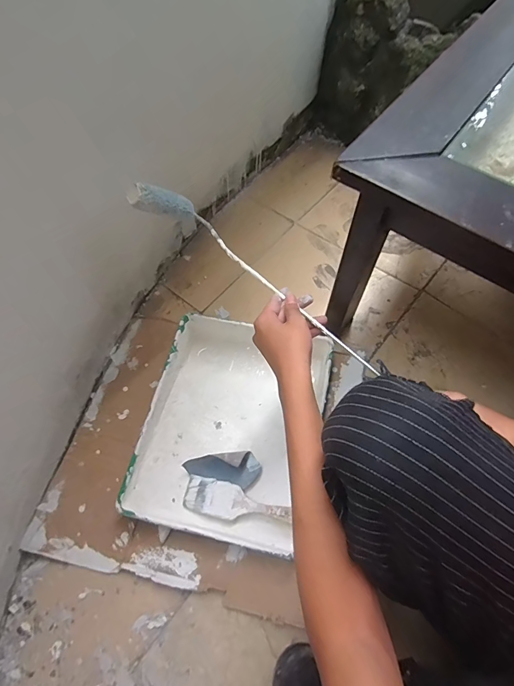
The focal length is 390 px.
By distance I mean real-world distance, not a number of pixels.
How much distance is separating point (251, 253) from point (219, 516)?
569 mm

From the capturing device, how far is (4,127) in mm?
742

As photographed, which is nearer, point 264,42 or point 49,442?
point 49,442

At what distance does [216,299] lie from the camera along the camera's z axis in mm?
837

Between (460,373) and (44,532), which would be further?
(460,373)

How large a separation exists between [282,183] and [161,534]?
83.5cm

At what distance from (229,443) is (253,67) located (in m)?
0.760

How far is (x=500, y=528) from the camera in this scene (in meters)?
0.271

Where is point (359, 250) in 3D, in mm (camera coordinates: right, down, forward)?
(146, -131, 549)

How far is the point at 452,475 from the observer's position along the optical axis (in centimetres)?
26.4

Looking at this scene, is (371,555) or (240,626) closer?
(371,555)

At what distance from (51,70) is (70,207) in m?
0.298

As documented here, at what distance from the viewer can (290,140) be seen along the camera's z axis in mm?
1059

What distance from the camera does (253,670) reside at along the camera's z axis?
0.522m

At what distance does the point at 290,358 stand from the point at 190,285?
0.484m

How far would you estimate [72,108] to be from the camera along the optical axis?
2.580 feet

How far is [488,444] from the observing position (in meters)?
0.296

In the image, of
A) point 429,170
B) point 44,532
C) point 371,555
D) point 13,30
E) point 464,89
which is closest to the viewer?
point 371,555

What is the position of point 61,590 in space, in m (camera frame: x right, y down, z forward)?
(-0.285, 0.361, 0.566)

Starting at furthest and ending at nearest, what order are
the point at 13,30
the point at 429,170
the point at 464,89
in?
the point at 13,30, the point at 464,89, the point at 429,170

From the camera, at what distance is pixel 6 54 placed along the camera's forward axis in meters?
0.720

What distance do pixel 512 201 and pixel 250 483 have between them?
50.1cm

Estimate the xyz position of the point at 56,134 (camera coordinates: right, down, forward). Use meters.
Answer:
(-0.405, -0.421, 0.783)
